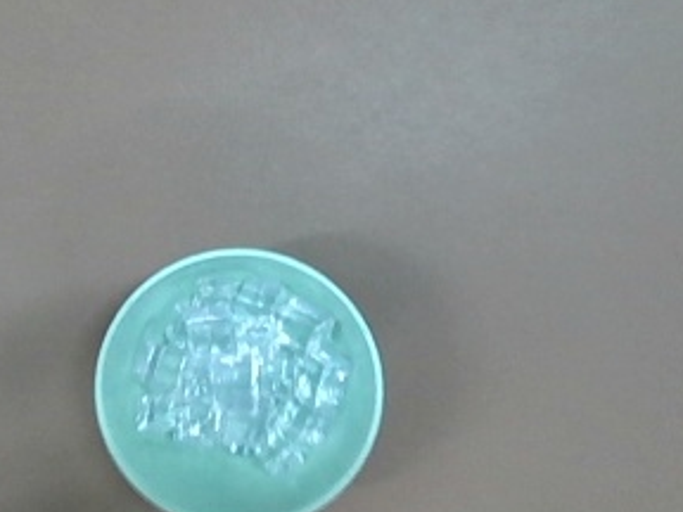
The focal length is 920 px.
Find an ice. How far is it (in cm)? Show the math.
Location: (238, 382)
Edge pixels: (146, 337), (342, 401)
Span in pixels = sqrt((342 - 146)^2 + (401 - 337)^2) = 206 px
Real span ≈ 10.1 cm
Distance from the camera = focal length * real span / span in pixels = 920 * 10.1 / 206 = 45.1 cm
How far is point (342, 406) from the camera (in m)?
0.449
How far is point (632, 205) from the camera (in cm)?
46.5
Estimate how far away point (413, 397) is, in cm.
48.0
